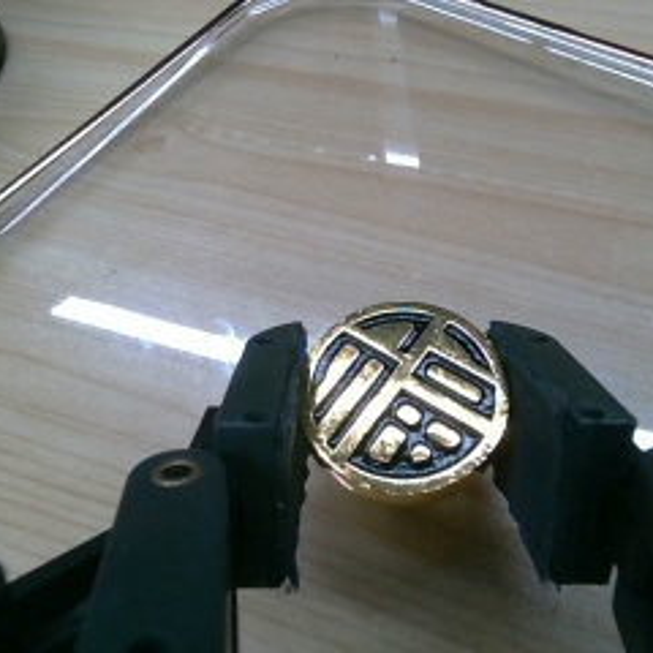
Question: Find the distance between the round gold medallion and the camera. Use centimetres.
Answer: Looks like 8.2 cm.

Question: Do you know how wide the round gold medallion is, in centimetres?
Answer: About 2.8 cm, judging by the image.

